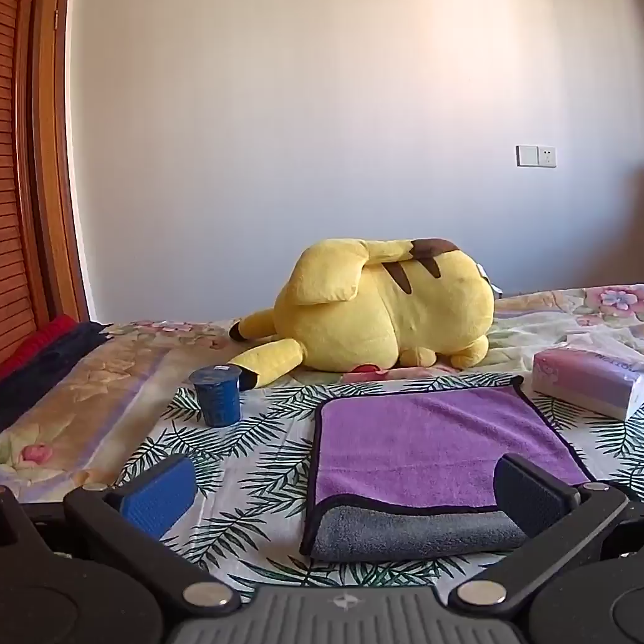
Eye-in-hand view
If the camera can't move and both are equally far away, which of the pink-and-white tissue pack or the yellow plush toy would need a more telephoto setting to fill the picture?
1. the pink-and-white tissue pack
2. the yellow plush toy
1
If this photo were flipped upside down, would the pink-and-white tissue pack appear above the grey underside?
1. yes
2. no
2
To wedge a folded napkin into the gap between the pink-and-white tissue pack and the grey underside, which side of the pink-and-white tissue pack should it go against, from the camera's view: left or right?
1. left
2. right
1
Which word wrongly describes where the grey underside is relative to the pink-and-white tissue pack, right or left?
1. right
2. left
1
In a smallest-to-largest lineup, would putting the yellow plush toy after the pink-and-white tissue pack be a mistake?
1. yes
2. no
2
